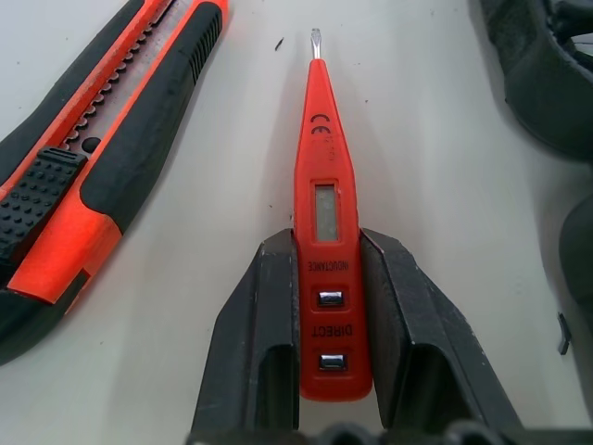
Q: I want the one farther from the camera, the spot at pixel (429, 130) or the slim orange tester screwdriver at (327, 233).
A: spot at pixel (429, 130)
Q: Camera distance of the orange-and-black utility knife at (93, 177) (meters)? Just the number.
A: 0.093
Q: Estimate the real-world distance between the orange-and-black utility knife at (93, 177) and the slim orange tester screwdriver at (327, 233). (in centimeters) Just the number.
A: 6.1
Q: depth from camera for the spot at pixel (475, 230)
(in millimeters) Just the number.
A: 104
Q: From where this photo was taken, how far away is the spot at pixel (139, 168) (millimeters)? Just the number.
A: 99
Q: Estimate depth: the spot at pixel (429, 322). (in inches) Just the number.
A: 2.5
